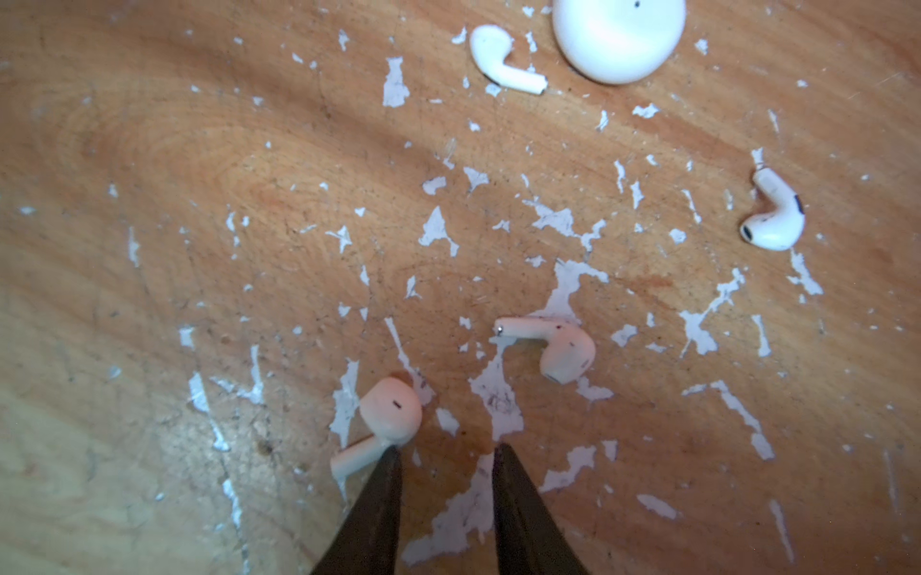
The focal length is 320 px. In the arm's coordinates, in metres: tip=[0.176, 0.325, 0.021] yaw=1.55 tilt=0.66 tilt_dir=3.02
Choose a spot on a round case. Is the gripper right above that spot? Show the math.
Round case: at (618, 35)
Where the gripper would land: (444, 453)
Gap right in the picture ≈ 0.061 m
Gap up in the picture ≈ 0.131 m
Picture right, in the arm's axes = (cos(yaw), sin(yaw)) = (cos(1.55), sin(1.55)) = (0.021, 1.000)
Picture up, in the arm's axes = (-sin(yaw), cos(yaw)) = (-1.000, 0.021)
Move = gap right × picture right + gap up × picture up = 0.061 × (0.021, 1.000) + 0.131 × (-1.000, 0.021) = (-0.130, 0.064) m
Goal = tip + move = (0.176, 0.325) + (-0.130, 0.064) = (0.046, 0.389) m
Length of the move = √((-0.130)² + 0.064²) = 0.145 m
Lined up (within 0.02 m)? 0.145 ≥ 0.02, so no
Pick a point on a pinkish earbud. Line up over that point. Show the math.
Pinkish earbud: at (386, 418)
Where the gripper would land: (444, 453)
Gap right in the picture ≈ -0.017 m
Gap up in the picture ≈ 0.011 m
Picture right, in the arm's axes = (cos(yaw), sin(yaw)) = (cos(1.55), sin(1.55)) = (0.021, 1.000)
Picture up, in the arm's axes = (-sin(yaw), cos(yaw)) = (-1.000, 0.021)
Move = gap right × picture right + gap up × picture up = -0.017 × (0.021, 1.000) + 0.011 × (-1.000, 0.021) = (-0.011, -0.017) m
Goal = tip + move = (0.176, 0.325) + (-0.011, -0.017) = (0.165, 0.308) m
Length of the move = √((-0.011)² + (-0.017)²) = 0.02025 m
Lined up before the move (within 0.02 m)? 0.02025 ≥ 0.02, so no
